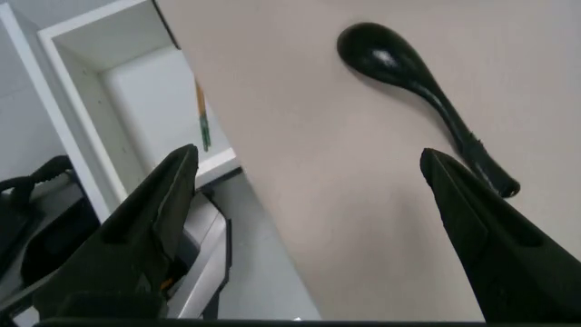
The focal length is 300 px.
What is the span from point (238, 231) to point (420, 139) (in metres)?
0.89

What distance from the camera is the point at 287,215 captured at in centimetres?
21.7

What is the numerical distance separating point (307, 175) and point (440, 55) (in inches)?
6.36

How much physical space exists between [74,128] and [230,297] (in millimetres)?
786

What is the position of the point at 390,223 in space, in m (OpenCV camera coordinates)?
(0.080, 0.049, 0.230)

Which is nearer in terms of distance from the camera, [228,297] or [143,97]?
[143,97]

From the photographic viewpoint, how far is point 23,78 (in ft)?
3.28

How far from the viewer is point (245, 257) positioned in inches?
41.03

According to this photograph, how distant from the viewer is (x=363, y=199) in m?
0.23

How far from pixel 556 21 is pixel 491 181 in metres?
0.20

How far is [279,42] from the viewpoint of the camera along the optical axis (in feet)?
0.77

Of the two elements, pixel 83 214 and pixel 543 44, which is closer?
pixel 543 44

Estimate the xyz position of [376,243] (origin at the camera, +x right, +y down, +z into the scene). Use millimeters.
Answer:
(67, 63, 226)

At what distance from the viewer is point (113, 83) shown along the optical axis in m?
0.61

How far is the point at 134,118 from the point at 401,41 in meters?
0.56

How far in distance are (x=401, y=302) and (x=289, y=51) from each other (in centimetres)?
21.1

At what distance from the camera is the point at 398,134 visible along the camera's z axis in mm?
241

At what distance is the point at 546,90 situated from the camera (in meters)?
0.28

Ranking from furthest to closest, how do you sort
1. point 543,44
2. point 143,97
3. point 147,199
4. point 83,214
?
point 83,214 → point 143,97 → point 543,44 → point 147,199

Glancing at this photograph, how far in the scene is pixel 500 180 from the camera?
0.695 feet

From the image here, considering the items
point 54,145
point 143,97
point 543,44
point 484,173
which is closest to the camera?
point 484,173

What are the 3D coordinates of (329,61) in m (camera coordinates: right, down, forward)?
(0.033, -0.080, 0.239)
